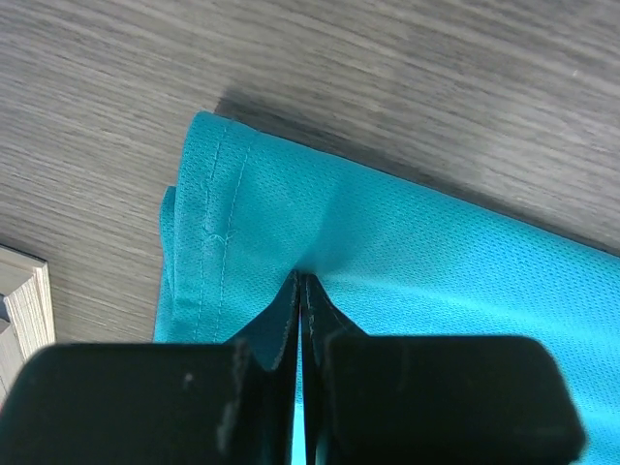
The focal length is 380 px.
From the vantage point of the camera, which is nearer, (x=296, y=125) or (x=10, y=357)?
(x=296, y=125)

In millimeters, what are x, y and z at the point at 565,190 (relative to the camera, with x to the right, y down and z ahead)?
(78, -14, 116)

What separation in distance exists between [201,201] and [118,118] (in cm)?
4.0

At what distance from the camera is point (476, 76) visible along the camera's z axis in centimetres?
10.3

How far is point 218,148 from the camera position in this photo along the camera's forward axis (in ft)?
0.384

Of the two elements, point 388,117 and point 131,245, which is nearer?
point 388,117

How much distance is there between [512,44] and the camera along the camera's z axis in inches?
3.84

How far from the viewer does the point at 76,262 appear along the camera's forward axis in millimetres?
167

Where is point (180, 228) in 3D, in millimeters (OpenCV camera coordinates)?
(-45, -2, 132)

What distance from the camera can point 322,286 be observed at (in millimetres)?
141

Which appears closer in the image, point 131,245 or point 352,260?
point 352,260

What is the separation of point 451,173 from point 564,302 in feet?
0.197

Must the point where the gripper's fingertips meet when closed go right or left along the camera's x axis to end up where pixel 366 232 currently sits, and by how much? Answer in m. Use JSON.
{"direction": "right", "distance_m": 0.022}

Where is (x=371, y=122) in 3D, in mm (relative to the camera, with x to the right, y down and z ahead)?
(18, -34, 114)

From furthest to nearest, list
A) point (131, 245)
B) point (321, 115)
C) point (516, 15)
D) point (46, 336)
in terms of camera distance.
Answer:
point (46, 336), point (131, 245), point (321, 115), point (516, 15)

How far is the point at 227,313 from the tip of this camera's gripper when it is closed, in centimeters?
3.3

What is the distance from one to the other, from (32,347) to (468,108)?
0.214 m

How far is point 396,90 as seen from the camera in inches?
4.26

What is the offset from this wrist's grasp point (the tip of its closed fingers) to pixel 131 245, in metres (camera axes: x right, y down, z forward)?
(-0.071, -0.014, 0.007)

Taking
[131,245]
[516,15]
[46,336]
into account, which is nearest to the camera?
[516,15]

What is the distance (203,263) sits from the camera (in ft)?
0.456

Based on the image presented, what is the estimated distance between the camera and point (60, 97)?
0.126 metres

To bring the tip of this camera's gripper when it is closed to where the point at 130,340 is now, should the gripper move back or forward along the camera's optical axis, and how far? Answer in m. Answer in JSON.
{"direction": "forward", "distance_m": 0.043}

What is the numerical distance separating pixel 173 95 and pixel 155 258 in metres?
0.070

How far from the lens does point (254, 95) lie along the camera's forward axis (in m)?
0.115

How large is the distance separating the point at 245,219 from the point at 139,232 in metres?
0.053

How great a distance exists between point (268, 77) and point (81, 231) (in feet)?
0.342
